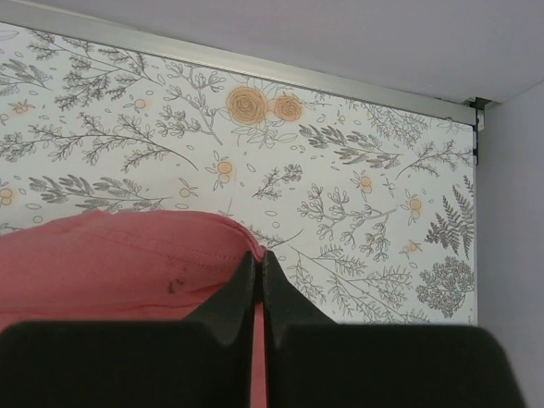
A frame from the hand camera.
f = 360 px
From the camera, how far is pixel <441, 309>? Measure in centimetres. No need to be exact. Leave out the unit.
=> 35
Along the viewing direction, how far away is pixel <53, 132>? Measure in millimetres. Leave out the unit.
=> 299
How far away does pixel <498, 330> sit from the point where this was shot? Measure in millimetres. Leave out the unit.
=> 362
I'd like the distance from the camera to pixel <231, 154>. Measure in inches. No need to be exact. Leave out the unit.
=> 13
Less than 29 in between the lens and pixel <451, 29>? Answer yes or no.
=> Yes
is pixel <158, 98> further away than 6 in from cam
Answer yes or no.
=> Yes
